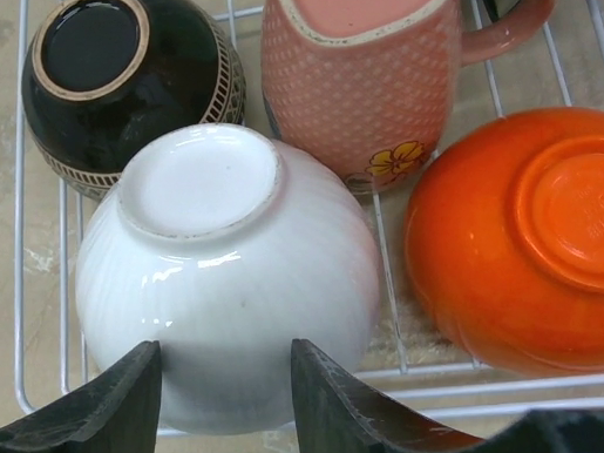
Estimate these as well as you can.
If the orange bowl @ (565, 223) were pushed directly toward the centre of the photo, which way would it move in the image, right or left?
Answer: left
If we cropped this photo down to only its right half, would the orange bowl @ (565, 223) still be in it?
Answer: yes
